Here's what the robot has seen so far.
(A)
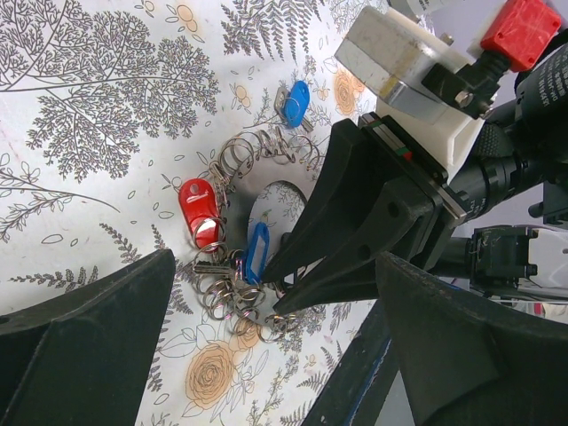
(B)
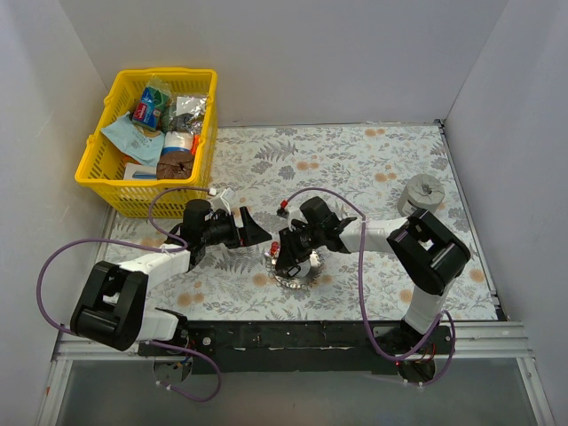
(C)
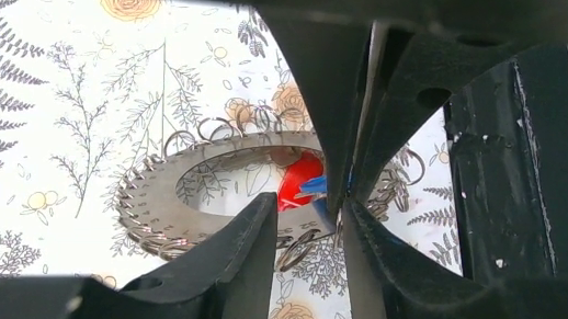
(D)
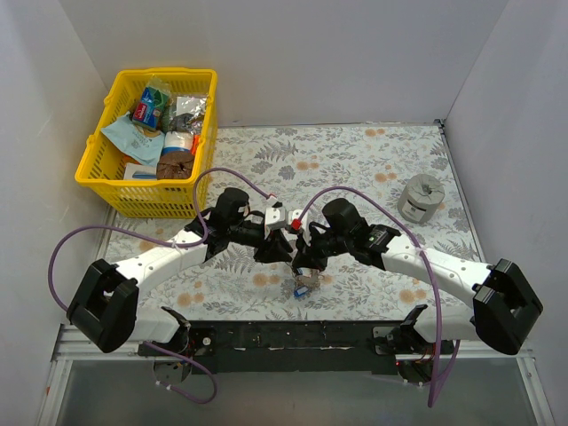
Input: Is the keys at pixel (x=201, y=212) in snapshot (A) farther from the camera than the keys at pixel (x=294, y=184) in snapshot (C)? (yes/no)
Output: no
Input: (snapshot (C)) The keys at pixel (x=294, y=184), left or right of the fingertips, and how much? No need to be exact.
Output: 1 centimeter left
